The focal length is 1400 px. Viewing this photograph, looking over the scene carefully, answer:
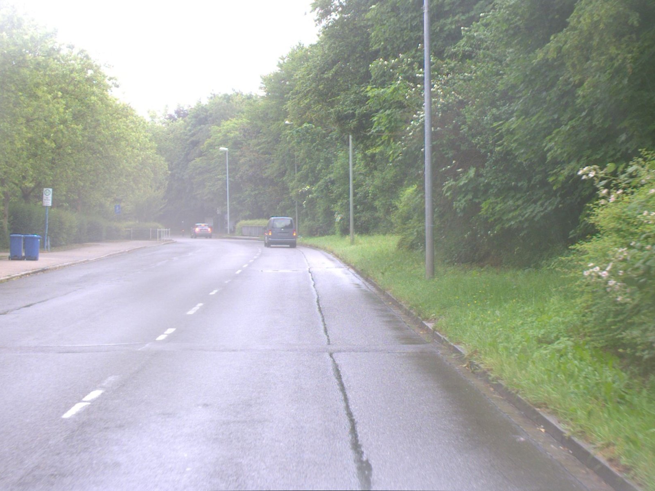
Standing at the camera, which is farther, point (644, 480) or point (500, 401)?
point (500, 401)

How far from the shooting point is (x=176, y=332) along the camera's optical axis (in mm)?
18727

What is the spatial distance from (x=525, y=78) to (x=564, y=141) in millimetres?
2912

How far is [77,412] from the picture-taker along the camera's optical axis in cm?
1087

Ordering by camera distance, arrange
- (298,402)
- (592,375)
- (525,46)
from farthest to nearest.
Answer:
(525,46), (298,402), (592,375)

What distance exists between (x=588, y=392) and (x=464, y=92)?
19.3 meters

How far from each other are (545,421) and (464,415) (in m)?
0.63

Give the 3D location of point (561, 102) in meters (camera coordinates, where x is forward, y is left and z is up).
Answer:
(23.50, -3.91, 2.39)

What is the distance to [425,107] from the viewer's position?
31.9 m

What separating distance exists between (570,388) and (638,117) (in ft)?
37.1

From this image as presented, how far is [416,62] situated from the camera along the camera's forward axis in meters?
33.4

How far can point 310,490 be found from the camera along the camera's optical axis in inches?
315

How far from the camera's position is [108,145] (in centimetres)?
7495

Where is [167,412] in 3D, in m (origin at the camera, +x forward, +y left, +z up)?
(10.99, 1.26, -1.30)

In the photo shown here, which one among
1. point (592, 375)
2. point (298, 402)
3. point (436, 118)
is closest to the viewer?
point (592, 375)

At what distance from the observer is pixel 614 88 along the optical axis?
20.0 m

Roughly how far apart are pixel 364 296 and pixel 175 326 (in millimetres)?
9086

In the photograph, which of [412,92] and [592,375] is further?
[412,92]

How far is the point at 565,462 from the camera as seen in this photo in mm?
9019

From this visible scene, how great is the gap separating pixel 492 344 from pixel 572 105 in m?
9.22

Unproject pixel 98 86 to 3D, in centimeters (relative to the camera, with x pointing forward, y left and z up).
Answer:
(6962, 1135, 782)

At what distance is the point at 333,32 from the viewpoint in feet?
123

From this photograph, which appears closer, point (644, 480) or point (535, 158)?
point (644, 480)
